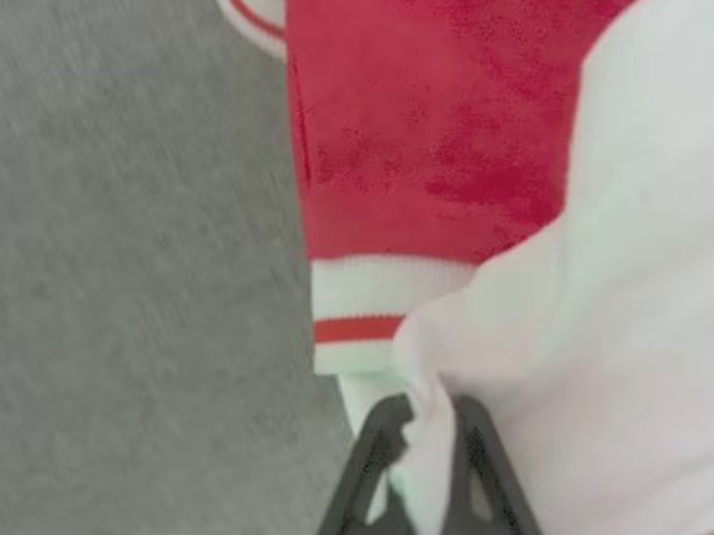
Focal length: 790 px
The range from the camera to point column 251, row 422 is 19.4 centimetres.
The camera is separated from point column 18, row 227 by 19.7 centimetres.
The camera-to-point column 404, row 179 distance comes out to 17.2 centimetres.
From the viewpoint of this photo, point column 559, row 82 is 16.8 centimetres away.
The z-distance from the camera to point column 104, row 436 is 19.9 centimetres.
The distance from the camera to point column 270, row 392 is 19.2 centimetres.
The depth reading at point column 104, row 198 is 19.3 centimetres.
